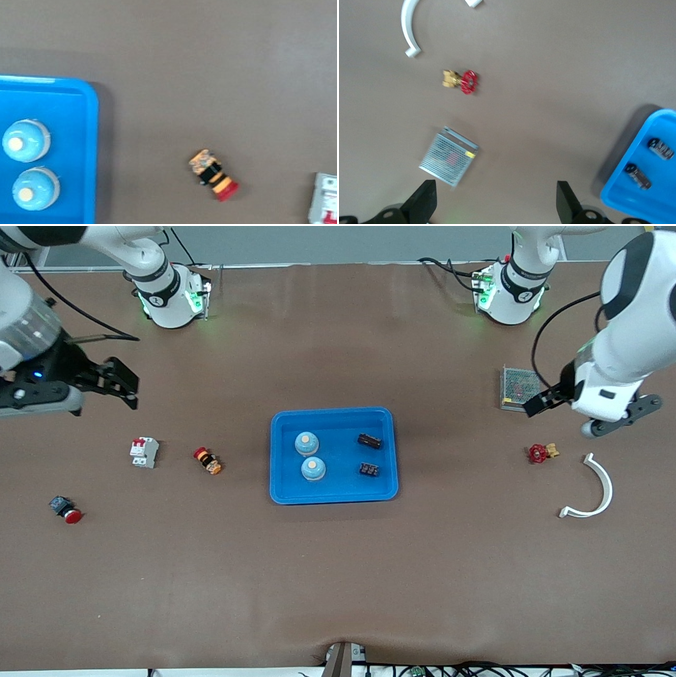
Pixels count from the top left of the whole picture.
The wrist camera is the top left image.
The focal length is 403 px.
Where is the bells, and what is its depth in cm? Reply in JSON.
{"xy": [27, 141], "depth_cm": 58.0}
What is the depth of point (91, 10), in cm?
60.5
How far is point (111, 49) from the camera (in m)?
0.608
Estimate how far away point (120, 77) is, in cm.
60.9
